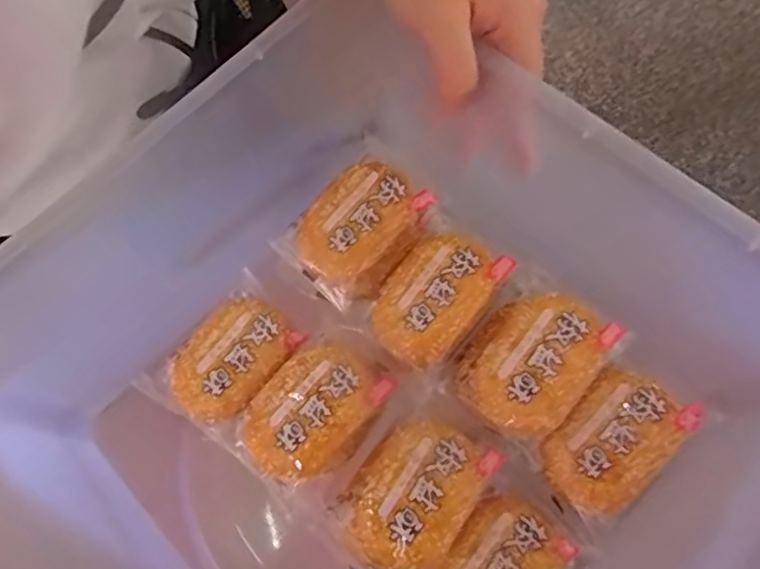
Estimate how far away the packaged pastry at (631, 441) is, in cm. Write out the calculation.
Edges: (659, 385), (565, 499)
Real size ≈ 7.7 cm
Size in the image = sqrt((659 - 565)^2 + (499 - 385)^2) = 148 px
Focal length ≈ 600 px
Distance = focal length * real size / size in the image = 600 * 7.7 / 148 = 31.2 cm
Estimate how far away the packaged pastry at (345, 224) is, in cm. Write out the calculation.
Edges: (407, 176), (312, 284)
Real size ≈ 8.5 cm
Size in the image = sqrt((407 - 312)^2 + (284 - 176)^2) = 144 px
Distance = focal length * real size / size in the image = 600 * 8.5 / 144 = 35.4 cm
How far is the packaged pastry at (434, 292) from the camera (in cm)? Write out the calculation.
Edges: (475, 241), (395, 357)
Real size ≈ 7.8 cm
Size in the image = sqrt((475 - 395)^2 + (357 - 241)^2) = 141 px
Distance = focal length * real size / size in the image = 600 * 7.8 / 141 = 33.2 cm
